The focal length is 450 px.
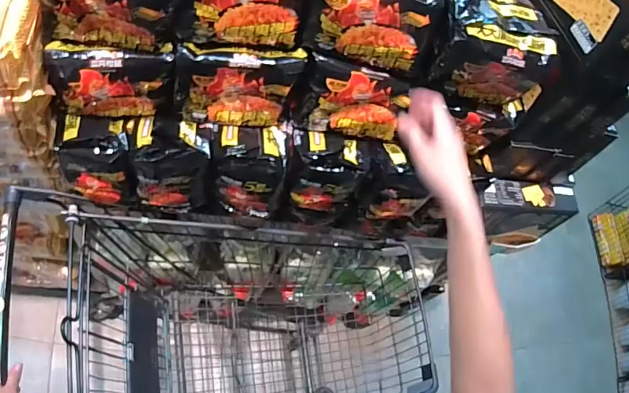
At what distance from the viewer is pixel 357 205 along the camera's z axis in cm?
87.1

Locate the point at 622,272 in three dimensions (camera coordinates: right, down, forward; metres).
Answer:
(1.801, 0.405, 2.112)

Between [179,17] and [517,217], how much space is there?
0.832m

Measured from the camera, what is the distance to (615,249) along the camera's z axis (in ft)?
7.247

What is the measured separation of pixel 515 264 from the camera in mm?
2115

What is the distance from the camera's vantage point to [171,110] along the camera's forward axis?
68.2cm

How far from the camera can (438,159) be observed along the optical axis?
1.708 ft

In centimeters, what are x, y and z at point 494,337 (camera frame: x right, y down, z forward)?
(19.5, 14.5, 43.3)

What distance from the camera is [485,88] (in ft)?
2.207

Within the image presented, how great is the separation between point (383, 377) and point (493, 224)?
457mm

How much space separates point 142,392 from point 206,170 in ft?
1.589

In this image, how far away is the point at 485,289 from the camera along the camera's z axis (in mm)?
461

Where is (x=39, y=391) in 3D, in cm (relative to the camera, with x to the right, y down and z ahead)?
(-89.7, 65.9, 118.6)

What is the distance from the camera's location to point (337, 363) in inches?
46.68

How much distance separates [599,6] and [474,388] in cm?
60.3

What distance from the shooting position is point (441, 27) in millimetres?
599
